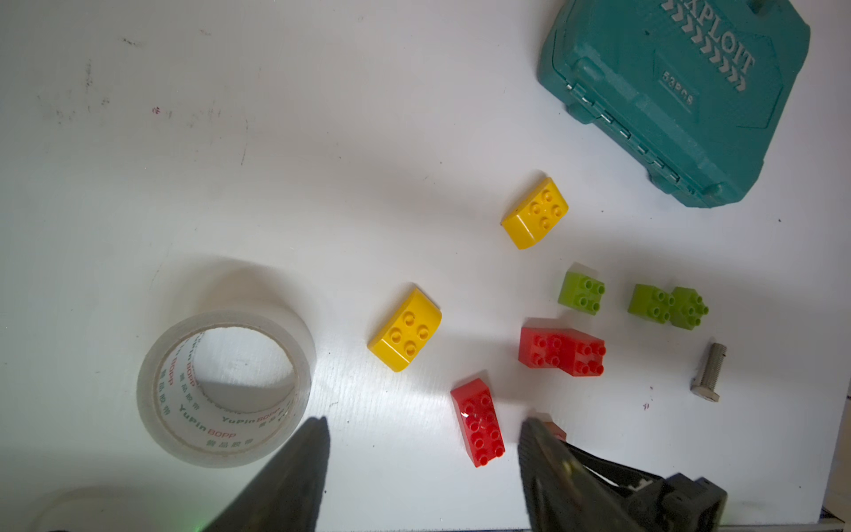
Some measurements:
the tape roll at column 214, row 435 depth value - 195mm
the teal case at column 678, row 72 depth value - 254mm
the bolt depth value - 347mm
